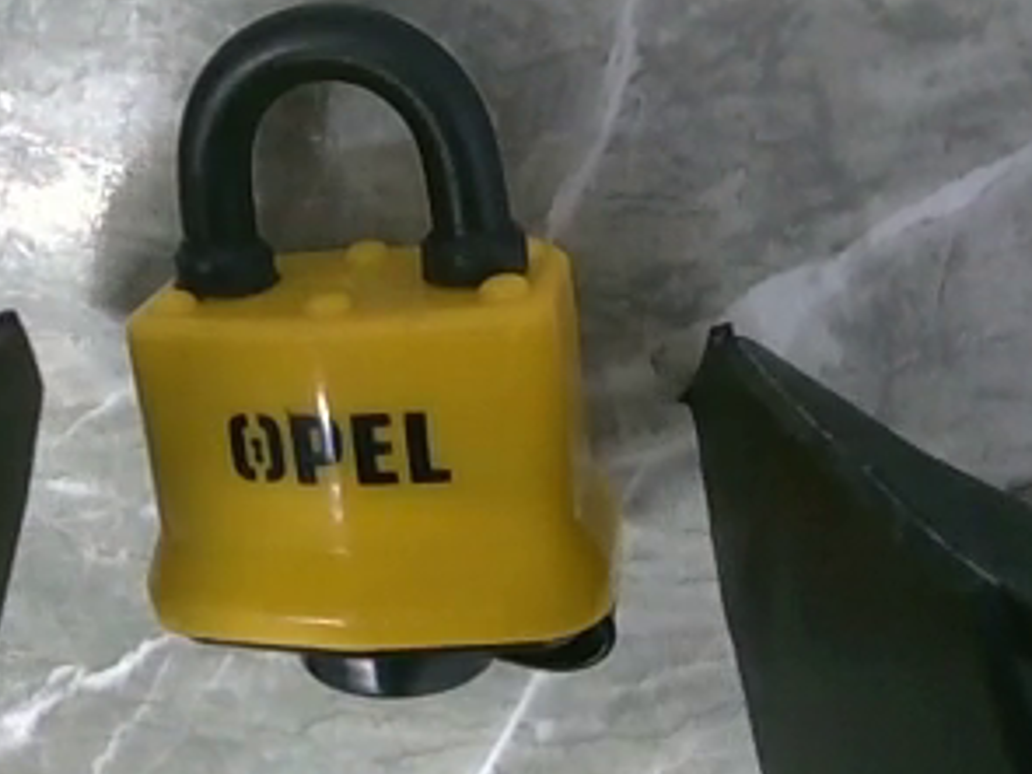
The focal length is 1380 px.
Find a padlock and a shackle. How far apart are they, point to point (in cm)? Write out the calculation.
Padlock: pixel (390, 509), depth ≈ 13.4 cm
Shackle: pixel (295, 47), depth ≈ 13.5 cm
Offset across the image ≈ 4.6 cm
Depth offset = 13.5 - 13.4 = 0.1 cm
Total distance = √(offset across the image² + depth offset²) = √(4.6² + 0.1²) = 4.6 cm
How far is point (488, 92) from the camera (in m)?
0.146
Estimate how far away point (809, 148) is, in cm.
14.3
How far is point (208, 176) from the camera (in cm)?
14.0
